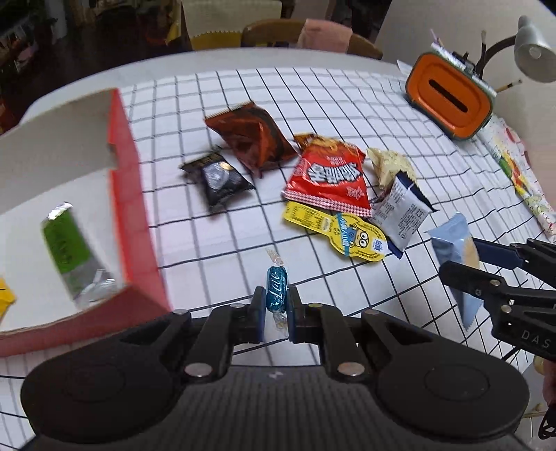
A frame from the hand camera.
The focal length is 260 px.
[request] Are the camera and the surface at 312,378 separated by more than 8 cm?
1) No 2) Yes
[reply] 1
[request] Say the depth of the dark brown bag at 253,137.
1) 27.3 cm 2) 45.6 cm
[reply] 1
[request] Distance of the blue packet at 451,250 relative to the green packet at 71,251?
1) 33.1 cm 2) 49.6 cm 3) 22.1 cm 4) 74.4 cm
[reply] 1
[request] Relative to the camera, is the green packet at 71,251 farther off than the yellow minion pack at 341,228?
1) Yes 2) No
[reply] 2
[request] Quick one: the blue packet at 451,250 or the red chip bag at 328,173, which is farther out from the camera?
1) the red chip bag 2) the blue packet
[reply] 1
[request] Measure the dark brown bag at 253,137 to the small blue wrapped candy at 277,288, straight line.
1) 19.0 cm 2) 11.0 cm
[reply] 1
